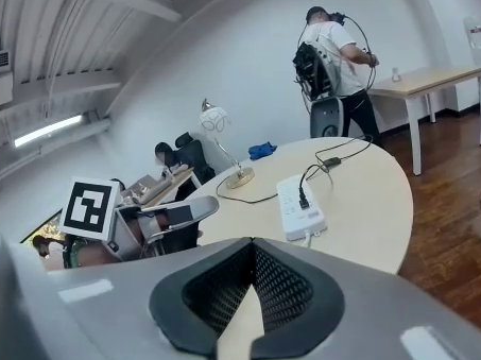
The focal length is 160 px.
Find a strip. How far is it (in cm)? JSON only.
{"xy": [296, 206], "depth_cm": 35.5}
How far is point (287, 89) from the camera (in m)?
1.70
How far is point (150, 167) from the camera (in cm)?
260.0
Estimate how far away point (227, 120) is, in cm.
60.5
